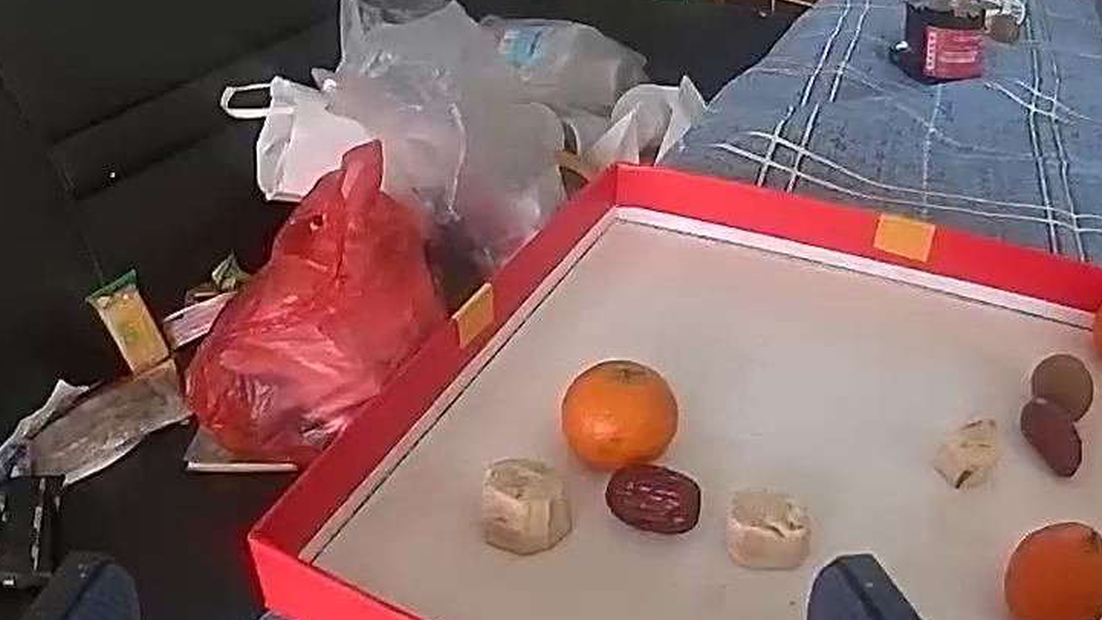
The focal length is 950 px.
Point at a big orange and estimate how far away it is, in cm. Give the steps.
Location: (621, 413)
Opposite edges: (561, 427), (676, 401)
Size in pixels = √((676 - 561)² + (427 - 401)²) = 118 px
True size ≈ 3.4 cm
Distance = focal length · true size / size in pixels = 950 · 3.4 / 118 = 27.4 cm
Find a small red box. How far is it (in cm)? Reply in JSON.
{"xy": [826, 342], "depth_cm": 33.4}
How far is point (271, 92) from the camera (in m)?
1.06
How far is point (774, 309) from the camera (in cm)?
35.3
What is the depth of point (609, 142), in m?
1.05
